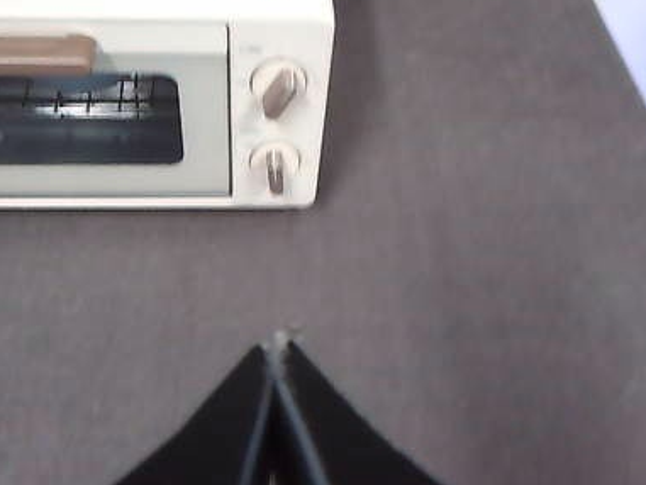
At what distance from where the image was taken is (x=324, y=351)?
0.546 metres

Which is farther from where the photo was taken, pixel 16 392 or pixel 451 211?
pixel 451 211

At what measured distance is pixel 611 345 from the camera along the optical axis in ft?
1.889

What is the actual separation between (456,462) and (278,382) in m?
0.427

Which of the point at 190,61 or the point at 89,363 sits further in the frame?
the point at 89,363

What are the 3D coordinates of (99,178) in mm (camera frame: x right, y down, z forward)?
(-163, -46, 546)

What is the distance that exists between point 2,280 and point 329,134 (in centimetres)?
29.7

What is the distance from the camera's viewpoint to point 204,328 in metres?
0.546

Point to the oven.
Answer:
(48,14)

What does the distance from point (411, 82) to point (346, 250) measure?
0.693ft

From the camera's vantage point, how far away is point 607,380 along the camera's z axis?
558 millimetres

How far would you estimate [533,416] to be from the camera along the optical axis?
0.535 meters

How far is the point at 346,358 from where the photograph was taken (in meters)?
0.544

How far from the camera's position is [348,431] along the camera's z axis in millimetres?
99

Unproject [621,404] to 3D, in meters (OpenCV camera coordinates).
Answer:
(0.205, 0.112, 0.548)

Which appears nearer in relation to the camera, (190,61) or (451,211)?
(190,61)

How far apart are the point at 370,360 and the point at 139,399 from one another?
162mm

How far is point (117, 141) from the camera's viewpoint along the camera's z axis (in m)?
0.544
